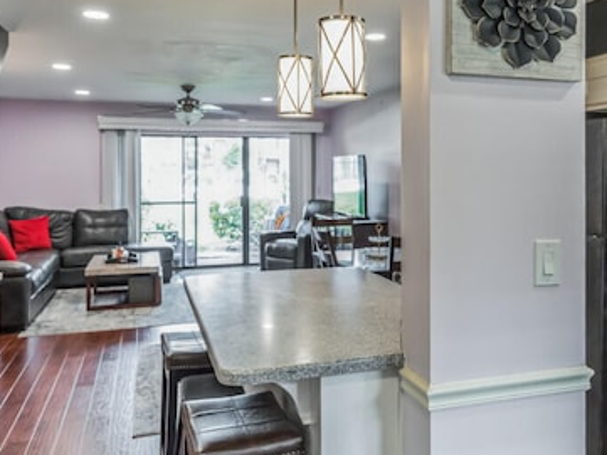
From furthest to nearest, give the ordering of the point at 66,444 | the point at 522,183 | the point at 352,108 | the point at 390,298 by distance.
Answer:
the point at 352,108 → the point at 66,444 → the point at 390,298 → the point at 522,183

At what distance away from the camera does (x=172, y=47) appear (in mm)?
5232

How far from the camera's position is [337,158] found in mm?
8962

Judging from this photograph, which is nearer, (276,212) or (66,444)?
(66,444)

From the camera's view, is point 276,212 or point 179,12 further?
point 276,212

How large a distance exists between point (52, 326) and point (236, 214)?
13.3 feet

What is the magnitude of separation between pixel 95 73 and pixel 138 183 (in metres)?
3.12

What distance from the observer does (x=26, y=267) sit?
626 centimetres

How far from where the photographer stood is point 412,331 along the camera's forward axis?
5.67 ft

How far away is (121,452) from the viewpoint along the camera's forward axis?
351 cm

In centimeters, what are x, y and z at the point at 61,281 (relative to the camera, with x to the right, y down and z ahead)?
(-294, 64, 840)

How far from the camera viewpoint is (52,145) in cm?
939

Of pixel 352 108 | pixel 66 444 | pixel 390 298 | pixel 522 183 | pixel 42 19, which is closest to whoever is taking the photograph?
pixel 522 183

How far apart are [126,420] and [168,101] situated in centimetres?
578

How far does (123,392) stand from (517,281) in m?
3.41

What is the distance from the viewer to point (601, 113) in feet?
11.6

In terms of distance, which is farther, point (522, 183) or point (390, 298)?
point (390, 298)

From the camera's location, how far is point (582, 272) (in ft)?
5.56

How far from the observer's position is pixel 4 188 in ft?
30.4

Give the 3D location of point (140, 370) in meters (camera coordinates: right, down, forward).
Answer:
(-1.15, 1.02, 4.90)

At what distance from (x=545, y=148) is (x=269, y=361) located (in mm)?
946

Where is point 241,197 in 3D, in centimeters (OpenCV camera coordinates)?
(-93, -48, 1000)

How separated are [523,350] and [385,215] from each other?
5.91 m
